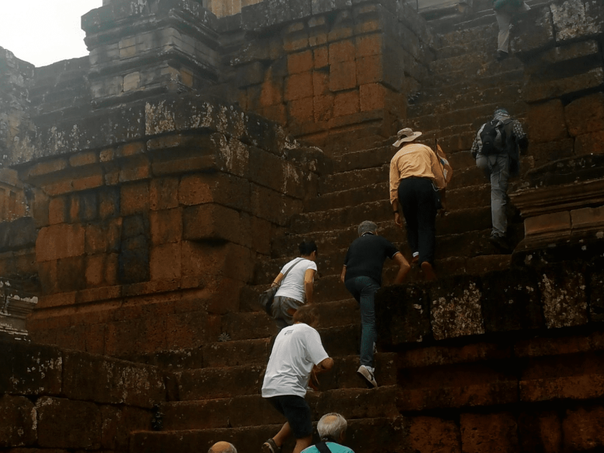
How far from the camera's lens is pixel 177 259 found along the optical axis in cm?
1029

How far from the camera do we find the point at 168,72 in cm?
1747

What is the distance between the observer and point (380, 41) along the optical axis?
13.8 metres

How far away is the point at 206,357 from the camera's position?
30.3ft

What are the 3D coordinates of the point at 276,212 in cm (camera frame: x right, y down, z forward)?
(-28, -16, 1129)

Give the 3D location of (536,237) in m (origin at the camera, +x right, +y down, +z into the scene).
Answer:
(1.60, 0.08, 7.02)

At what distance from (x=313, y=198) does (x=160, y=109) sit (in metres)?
2.21

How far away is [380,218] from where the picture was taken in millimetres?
10631

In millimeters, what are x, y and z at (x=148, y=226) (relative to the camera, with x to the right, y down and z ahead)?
(-1596, -4, 10574)

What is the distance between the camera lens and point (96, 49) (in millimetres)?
18598

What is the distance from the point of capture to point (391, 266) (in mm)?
9686

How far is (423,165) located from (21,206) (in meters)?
15.3

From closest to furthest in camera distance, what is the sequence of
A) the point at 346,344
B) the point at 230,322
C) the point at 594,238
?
1. the point at 594,238
2. the point at 346,344
3. the point at 230,322

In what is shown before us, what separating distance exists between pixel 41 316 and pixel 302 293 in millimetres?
3944

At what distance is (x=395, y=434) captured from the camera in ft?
22.9

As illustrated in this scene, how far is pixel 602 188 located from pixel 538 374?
177 cm

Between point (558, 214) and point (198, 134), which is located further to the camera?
point (198, 134)

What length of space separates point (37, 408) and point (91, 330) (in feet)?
11.0

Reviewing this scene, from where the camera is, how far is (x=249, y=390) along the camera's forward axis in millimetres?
8428

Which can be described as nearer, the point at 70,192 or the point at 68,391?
the point at 68,391

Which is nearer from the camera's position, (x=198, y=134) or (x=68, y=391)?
(x=68, y=391)

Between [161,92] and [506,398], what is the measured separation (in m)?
12.6

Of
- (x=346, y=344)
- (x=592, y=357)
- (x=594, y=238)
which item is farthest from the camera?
(x=346, y=344)
